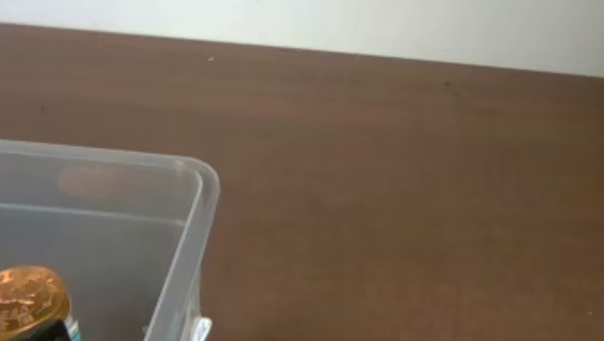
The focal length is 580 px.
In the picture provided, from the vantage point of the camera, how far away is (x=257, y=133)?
477 mm

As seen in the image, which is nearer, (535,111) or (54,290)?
(54,290)

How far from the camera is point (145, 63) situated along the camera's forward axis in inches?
22.42

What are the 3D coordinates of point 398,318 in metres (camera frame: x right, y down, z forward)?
(0.055, 0.083, 0.326)

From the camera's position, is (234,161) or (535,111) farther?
(535,111)

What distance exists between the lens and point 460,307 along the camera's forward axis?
334mm

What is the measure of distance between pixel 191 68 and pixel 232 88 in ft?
0.18

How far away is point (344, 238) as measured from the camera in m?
0.38

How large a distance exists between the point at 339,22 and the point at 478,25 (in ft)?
0.48

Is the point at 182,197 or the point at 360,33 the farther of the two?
the point at 360,33

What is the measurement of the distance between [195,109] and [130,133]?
6.1 cm

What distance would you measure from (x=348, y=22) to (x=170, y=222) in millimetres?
384

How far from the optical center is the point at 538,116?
528mm

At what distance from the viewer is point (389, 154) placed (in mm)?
462

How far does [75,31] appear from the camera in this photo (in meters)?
0.62

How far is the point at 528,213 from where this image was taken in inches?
16.13

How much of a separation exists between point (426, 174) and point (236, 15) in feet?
0.93

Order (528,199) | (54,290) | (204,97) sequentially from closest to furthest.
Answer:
(54,290) → (528,199) → (204,97)

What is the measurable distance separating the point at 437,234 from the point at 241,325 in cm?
14.5

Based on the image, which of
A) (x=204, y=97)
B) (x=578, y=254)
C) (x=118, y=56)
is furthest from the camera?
(x=118, y=56)

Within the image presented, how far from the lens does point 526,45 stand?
595 mm

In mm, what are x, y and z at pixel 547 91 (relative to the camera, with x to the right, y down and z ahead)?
(254, -81, 573)

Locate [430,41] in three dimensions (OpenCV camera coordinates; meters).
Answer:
(0.138, -0.137, 0.603)
